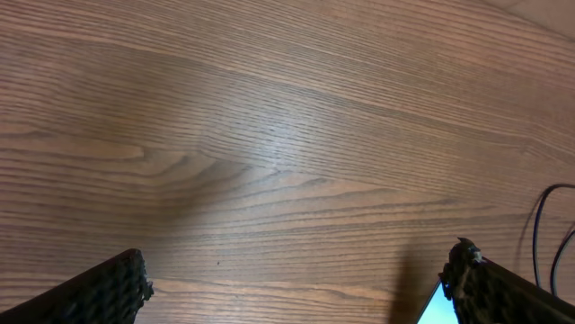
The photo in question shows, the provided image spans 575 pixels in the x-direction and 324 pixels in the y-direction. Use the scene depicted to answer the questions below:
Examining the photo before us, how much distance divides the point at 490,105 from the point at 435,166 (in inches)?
4.62

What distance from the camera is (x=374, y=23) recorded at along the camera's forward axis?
32.7 centimetres

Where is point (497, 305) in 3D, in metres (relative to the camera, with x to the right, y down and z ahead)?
(0.051, 0.035, 0.071)

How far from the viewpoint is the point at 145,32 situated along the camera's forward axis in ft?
0.865

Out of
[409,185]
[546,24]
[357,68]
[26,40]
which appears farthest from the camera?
[546,24]

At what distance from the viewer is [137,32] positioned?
0.261m

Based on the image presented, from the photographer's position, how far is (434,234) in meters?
0.370

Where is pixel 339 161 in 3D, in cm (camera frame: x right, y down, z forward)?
(5.6, -0.1, 32.6)

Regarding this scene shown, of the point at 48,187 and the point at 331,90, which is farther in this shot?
the point at 331,90

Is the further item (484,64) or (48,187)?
(484,64)

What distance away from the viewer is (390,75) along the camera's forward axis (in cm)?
33.7

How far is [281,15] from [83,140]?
0.222m

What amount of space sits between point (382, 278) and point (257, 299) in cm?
15.3

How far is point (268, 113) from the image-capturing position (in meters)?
0.300

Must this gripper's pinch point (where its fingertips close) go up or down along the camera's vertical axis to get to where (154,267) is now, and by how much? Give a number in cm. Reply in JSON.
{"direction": "down", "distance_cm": 6.7}

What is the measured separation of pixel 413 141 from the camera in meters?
0.352

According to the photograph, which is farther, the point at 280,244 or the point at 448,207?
the point at 448,207

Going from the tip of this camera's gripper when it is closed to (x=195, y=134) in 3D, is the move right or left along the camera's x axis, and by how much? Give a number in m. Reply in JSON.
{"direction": "left", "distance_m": 0.089}

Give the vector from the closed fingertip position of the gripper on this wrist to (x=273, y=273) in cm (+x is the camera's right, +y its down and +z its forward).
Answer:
(-1.5, 8.5, 21.7)

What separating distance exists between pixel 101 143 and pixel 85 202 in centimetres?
5.5

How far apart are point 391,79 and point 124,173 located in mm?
298

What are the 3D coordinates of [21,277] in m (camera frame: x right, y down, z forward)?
(-0.230, 0.099, 0.249)

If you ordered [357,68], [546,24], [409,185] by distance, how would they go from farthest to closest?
[546,24], [409,185], [357,68]

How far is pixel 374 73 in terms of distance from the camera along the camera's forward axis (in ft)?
1.086

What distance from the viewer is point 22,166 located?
24.4cm

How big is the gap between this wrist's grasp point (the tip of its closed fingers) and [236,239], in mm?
215

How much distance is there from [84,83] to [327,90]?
0.230 metres
